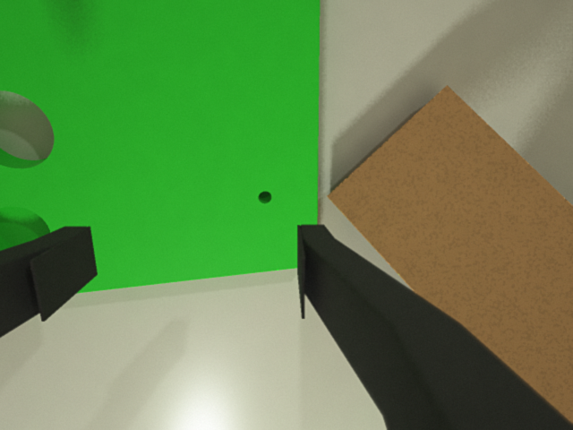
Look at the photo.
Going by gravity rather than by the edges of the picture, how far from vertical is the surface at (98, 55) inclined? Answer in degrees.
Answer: Approximately 90°
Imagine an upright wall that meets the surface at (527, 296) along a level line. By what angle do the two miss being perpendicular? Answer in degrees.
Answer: Approximately 33°
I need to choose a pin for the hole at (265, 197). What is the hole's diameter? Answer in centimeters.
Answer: Approximately 0.7 cm
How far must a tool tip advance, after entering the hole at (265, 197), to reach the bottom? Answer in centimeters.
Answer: Approximately 0.7 cm
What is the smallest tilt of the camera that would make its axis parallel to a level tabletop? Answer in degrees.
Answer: Approximately 63°
